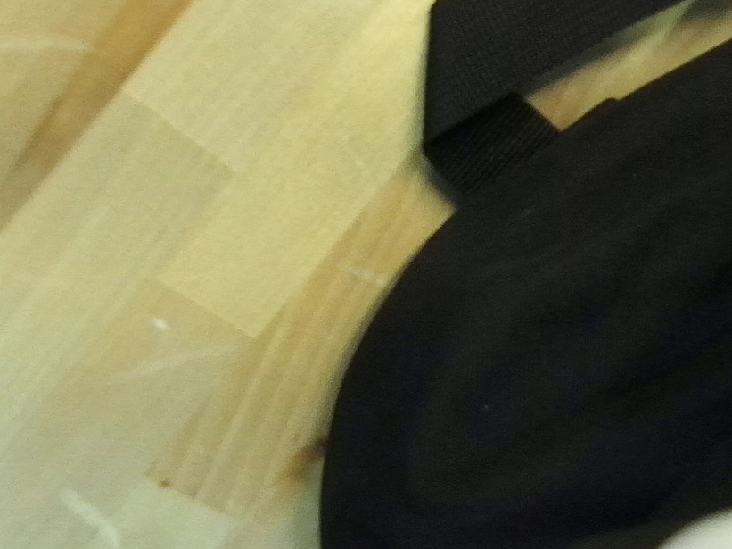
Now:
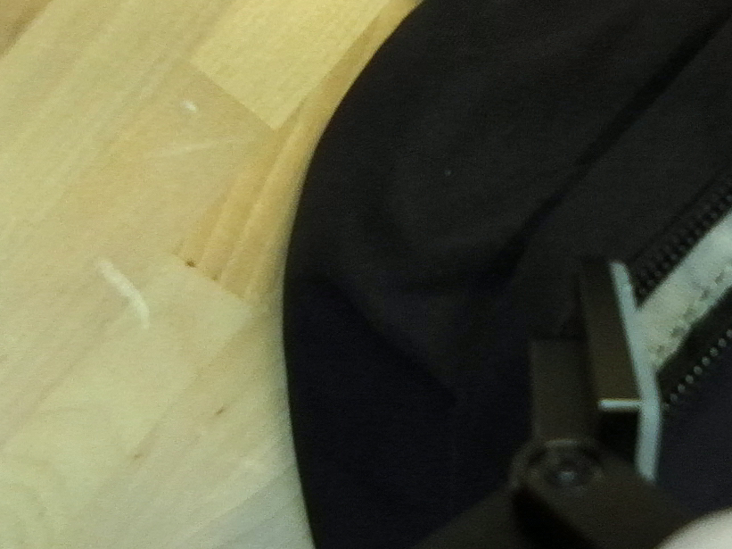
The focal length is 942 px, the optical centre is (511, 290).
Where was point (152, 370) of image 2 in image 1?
out of view
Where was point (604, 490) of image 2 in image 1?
on the gripper
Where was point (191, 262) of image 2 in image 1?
[165, 482]
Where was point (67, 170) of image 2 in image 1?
[24, 404]
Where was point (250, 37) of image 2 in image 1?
[224, 245]
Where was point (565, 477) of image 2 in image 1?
on the gripper
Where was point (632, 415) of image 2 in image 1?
moved
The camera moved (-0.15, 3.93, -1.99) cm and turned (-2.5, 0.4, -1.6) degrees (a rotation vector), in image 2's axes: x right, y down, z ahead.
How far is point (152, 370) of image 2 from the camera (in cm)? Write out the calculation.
In image 1: out of view, so can't triangulate
Depth by eye ~ 24.4 cm
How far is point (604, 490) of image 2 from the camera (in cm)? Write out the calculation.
In image 1: it moves with the camera, so can't triangulate
Depth by eye ~ 10.2 cm
